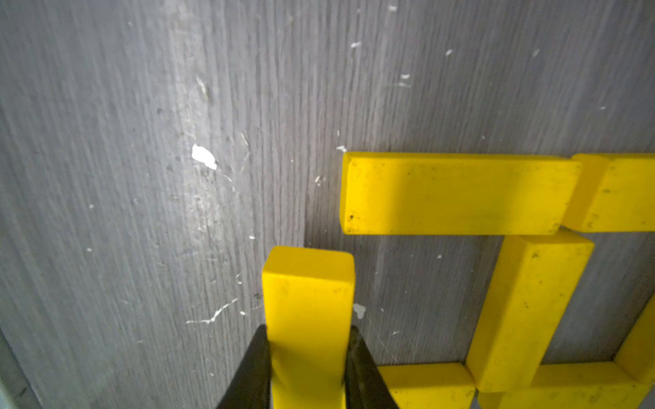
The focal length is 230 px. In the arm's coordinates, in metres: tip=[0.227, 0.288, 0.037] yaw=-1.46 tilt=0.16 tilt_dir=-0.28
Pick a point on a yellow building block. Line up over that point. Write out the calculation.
Yellow building block: at (540, 264)
Where the gripper would land: (320, 336)
Error right in the picture: about 0.094 m
Error up in the picture: about 0.026 m
Picture right, in the arm's axes = (cos(yaw), sin(yaw)) = (cos(-1.46), sin(-1.46)) = (0.111, -0.994)
Picture up, in the arm's axes = (-sin(yaw), cos(yaw)) = (0.994, 0.111)
Move = error right * picture right + error up * picture up = 0.094 * (0.111, -0.994) + 0.026 * (0.994, 0.111) = (0.036, -0.091) m
Target = tip + move = (0.227, 0.288) + (0.036, -0.091) = (0.263, 0.197) m
Distance to move = sqrt(0.036^2 + (-0.091)^2) = 0.098 m
Already lined up (within 0.02 m)? 0.098 >= 0.02, so no
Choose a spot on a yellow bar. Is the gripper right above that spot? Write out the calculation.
Yellow bar: at (558, 385)
Where the gripper would land: (320, 336)
Error right in the picture: about 0.138 m
Error up in the picture: about -0.054 m
Picture right, in the arm's axes = (cos(yaw), sin(yaw)) = (cos(-1.46), sin(-1.46)) = (0.111, -0.994)
Picture up, in the arm's axes = (-sin(yaw), cos(yaw)) = (0.994, 0.111)
Move = error right * picture right + error up * picture up = 0.138 * (0.111, -0.994) + (-0.054) * (0.994, 0.111) = (-0.038, -0.143) m
Target = tip + move = (0.227, 0.288) + (-0.038, -0.143) = (0.189, 0.145) m
Distance to move = sqrt((-0.038)^2 + (-0.143)^2) = 0.148 m
Lined up (within 0.02 m)? 0.148 >= 0.02, so no
